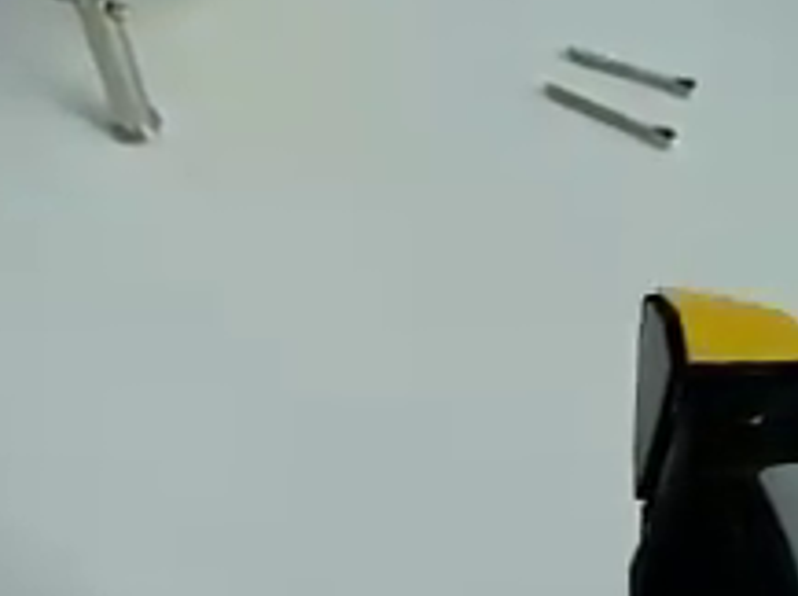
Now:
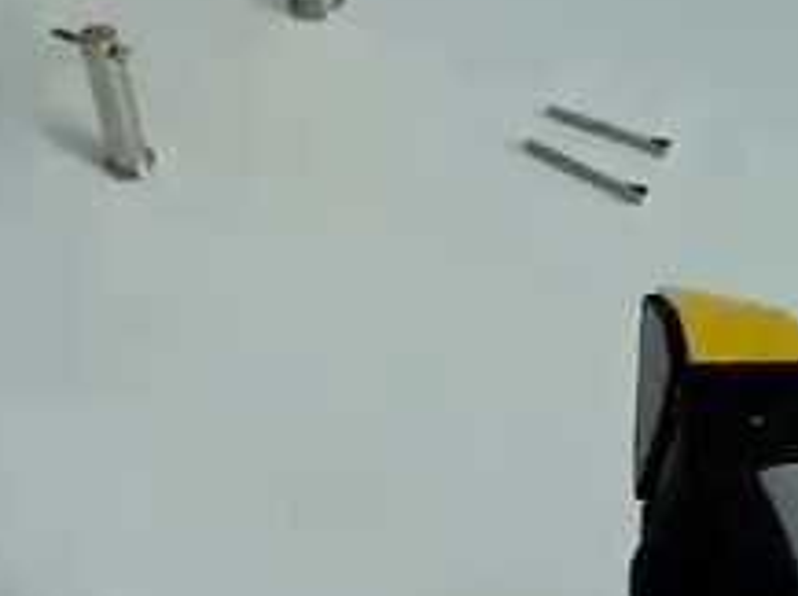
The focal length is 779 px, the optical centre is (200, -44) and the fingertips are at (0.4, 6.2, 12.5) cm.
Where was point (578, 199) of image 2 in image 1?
[599, 145]
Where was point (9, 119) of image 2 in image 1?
[15, 88]
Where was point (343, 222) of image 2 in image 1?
[356, 179]
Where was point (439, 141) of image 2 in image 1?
[447, 95]
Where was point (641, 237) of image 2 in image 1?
[667, 181]
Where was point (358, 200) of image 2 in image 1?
[371, 155]
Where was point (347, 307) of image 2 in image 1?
[362, 269]
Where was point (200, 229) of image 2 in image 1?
[208, 196]
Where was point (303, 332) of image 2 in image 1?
[317, 298]
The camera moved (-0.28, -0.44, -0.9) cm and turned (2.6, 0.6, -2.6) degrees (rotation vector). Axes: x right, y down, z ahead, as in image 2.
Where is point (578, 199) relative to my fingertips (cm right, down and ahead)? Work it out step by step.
Match in image 1: (599, 145)
Lens distortion: too large to triangulate
Depth ~ 23.9 cm
Right of the camera ~ 13.1 cm
Down from the camera ~ 8.4 cm
Offset = (right, down, depth) - fingertips = (13.1, 8.4, 23.9) - (0.4, 6.2, 12.5) = (12.7, 2.2, 11.4) cm
If I closed now, would that point be between the fingertips? no
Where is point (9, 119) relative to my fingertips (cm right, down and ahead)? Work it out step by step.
Match in image 1: (15, 88)
Lens distortion: too large to triangulate
Depth ~ 32.8 cm
Right of the camera ~ -8.4 cm
Down from the camera ~ 7.1 cm
Offset = (right, down, depth) - fingertips = (-8.4, 7.1, 32.8) - (0.4, 6.2, 12.5) = (-8.8, 0.9, 20.3) cm
If I closed now, would that point be between the fingertips? no
